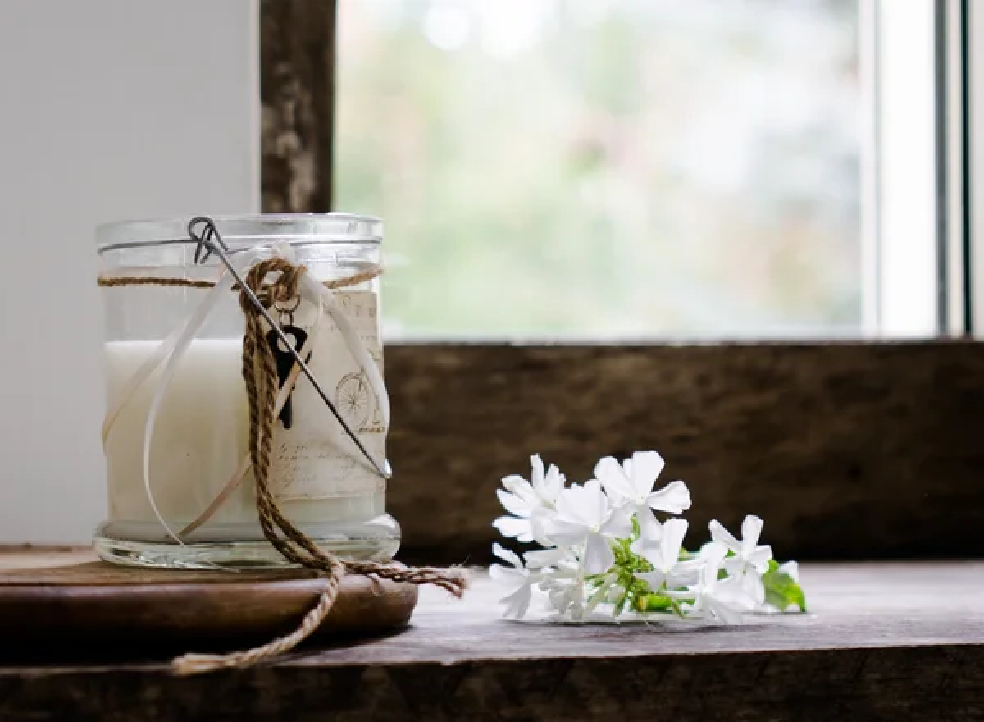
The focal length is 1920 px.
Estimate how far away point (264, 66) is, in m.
0.821
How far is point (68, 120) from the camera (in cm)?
80.3
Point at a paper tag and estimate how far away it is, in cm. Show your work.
Position in the image: (315, 424)
Edge pixels: (317, 498), (353, 291)
Apparent span = √((353 - 317)² + (498 - 291)²) = 210 px
True span ≈ 7.0 cm
Depth = focal length · true span / apparent span = 1920 · 7.0 / 210 = 64.0 cm
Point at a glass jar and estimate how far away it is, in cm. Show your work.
Position in the image: (217, 401)
Edge pixels: (233, 217), (240, 565)
Apparent span = √((240 - 233)² + (565 - 217)²) = 348 px
True span ≈ 11.7 cm
Depth = focal length · true span / apparent span = 1920 · 11.7 / 348 = 64.6 cm
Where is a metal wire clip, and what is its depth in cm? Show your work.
Position in the image: (222, 255)
Edge pixels: (192, 219), (386, 478)
Apparent span = √((386 - 192)² + (478 - 219)²) = 324 px
True span ≈ 11.0 cm
Depth = focal length · true span / apparent span = 1920 · 11.0 / 324 = 65.2 cm
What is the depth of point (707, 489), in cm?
85.2
